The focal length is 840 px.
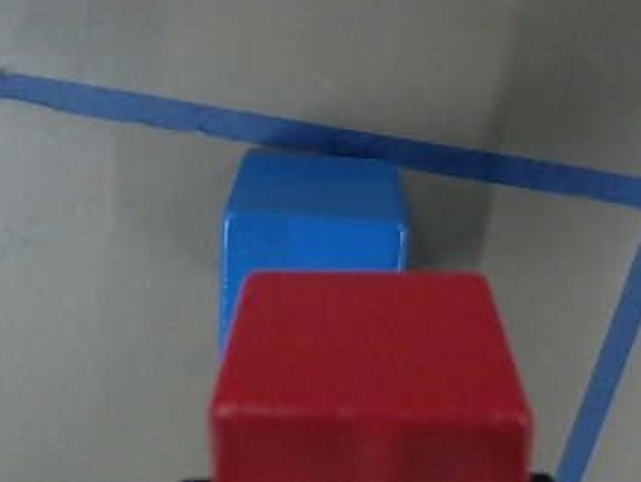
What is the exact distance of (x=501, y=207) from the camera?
0.890 ft

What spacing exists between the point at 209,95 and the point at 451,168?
0.08 meters

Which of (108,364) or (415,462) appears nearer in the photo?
(415,462)

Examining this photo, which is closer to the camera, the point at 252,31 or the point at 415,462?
the point at 415,462

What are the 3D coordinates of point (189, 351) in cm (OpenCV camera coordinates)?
(-4.6, 3.9, 29.7)

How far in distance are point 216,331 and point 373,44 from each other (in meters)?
0.11

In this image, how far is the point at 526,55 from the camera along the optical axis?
0.823 ft

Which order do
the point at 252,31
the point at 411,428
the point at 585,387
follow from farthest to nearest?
the point at 585,387 > the point at 252,31 > the point at 411,428

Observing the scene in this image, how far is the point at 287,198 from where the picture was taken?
9.15 inches

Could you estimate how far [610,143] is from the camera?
0.859ft

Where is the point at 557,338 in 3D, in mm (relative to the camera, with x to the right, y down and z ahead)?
(81, 33, 291)

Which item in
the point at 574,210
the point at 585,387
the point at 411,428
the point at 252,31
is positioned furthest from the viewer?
the point at 585,387

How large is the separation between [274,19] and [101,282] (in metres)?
0.11

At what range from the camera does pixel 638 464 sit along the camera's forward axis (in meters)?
0.31

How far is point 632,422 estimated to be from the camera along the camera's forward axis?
305 mm

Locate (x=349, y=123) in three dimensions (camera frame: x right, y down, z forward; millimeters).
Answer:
(9, -37, 261)

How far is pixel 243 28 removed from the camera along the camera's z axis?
0.819 feet

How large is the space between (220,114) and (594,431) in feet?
0.57

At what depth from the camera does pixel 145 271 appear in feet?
0.93

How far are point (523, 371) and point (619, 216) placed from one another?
0.210ft

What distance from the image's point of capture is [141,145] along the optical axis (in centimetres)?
26.5

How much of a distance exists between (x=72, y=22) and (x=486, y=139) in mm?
131

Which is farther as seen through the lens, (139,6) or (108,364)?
(108,364)
